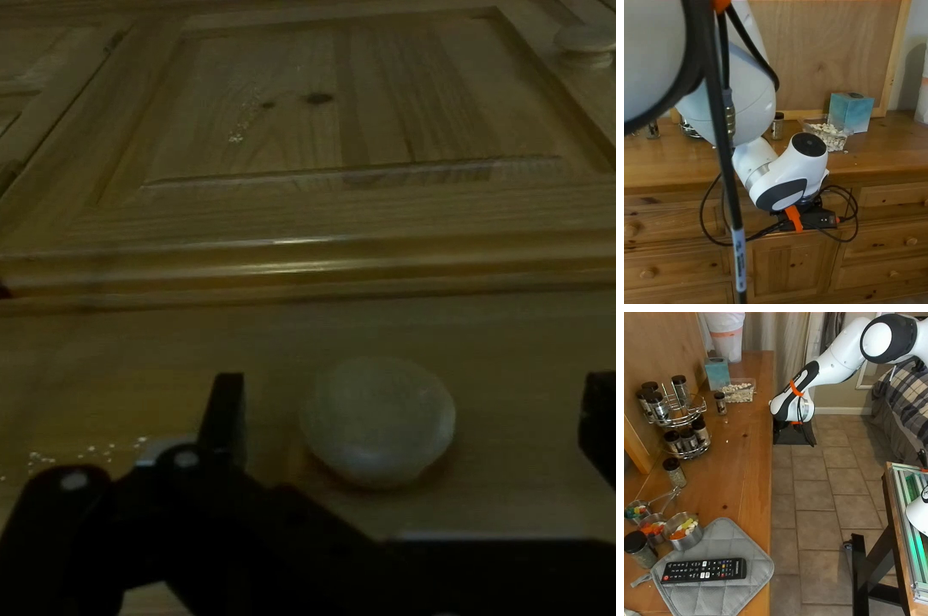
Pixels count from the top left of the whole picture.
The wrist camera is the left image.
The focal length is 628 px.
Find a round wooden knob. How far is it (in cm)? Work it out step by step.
Position in the image: (381, 421)
Edges: (312, 385), (441, 455)
Apparent size = sqrt((441 - 312)^2 + (455 - 385)^2) = 147 px
Physical size ≈ 4.2 cm
Depth = focal length * physical size / apparent size = 628 * 4.2 / 147 = 17.9 cm
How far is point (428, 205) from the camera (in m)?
0.302
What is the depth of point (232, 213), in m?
0.310
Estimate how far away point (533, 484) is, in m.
0.178
